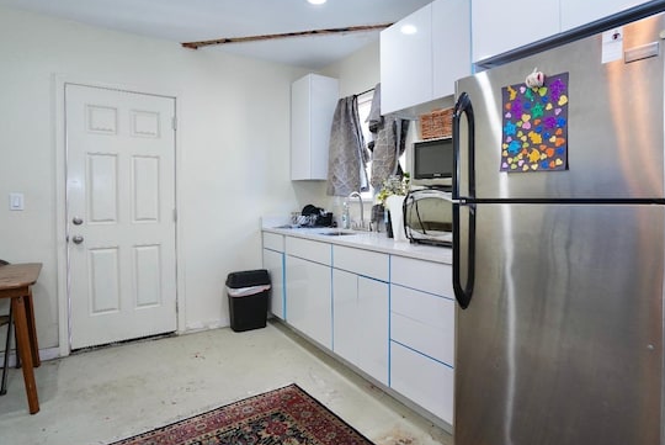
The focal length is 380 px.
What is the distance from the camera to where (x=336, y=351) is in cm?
275

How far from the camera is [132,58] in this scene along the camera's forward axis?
325 cm

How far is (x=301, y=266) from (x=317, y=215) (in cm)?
85

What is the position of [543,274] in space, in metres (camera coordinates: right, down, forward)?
(0.73, 0.18, 1.30)

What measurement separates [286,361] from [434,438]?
4.29 ft

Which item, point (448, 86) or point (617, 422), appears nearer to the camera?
point (617, 422)

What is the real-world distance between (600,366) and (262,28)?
3123 mm

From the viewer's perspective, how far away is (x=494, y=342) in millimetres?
1470

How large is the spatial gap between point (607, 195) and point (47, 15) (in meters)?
3.80

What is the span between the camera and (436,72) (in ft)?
7.20

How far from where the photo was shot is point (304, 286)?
3148mm

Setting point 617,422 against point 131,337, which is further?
point 131,337

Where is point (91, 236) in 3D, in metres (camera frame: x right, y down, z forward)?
(-1.93, 0.10, 3.21)

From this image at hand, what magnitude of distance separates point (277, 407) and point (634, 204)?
2070 millimetres

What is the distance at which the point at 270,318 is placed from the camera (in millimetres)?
3959

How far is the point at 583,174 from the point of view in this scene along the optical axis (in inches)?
46.5

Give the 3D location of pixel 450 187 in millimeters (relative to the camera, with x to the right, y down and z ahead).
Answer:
(748, -220, 2376)

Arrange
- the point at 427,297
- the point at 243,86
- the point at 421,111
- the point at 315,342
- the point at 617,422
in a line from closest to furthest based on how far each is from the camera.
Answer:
the point at 617,422, the point at 427,297, the point at 421,111, the point at 315,342, the point at 243,86

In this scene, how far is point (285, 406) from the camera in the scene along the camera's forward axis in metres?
2.33

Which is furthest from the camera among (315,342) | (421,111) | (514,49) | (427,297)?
(315,342)

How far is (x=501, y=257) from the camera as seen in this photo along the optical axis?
4.65ft

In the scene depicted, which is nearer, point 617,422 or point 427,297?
point 617,422

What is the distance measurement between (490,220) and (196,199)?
2.85m
